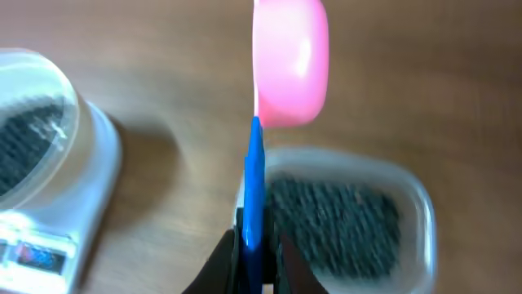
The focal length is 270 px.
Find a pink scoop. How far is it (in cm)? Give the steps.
Location: (290, 23)
Opposite edges: (253, 63), (328, 63)
Size in the image = 328 - 253 = 75 px
Physical size ≈ 3.5 cm
Distance from the camera = focal length * physical size / size in the image = 270 * 3.5 / 75 = 12.6 cm
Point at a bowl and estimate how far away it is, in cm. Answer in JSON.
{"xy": [312, 163], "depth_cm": 24.9}
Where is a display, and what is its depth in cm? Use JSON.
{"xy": [38, 257], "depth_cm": 28.1}
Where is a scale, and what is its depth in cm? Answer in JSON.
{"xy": [47, 233], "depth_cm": 28.6}
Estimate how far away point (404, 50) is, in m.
0.349
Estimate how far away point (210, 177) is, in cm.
31.5
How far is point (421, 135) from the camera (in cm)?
31.0
